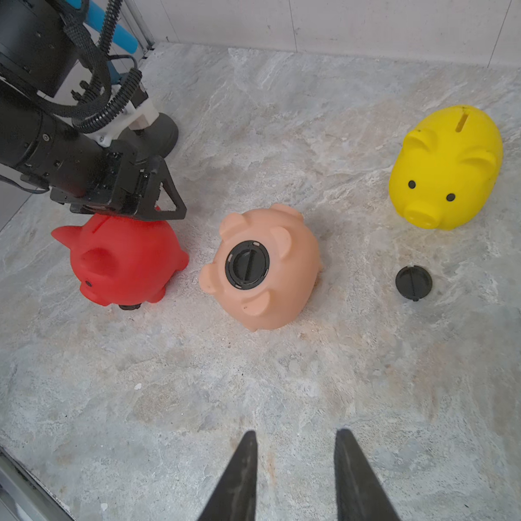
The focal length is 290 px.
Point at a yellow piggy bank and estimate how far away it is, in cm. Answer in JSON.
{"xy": [449, 161], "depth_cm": 26.4}
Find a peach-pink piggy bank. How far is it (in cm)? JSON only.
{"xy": [261, 274], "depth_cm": 26.4}
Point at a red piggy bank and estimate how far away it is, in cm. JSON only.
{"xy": [125, 257], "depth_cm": 31.2}
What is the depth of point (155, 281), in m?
0.345
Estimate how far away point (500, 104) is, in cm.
40.2
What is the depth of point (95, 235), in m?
0.307
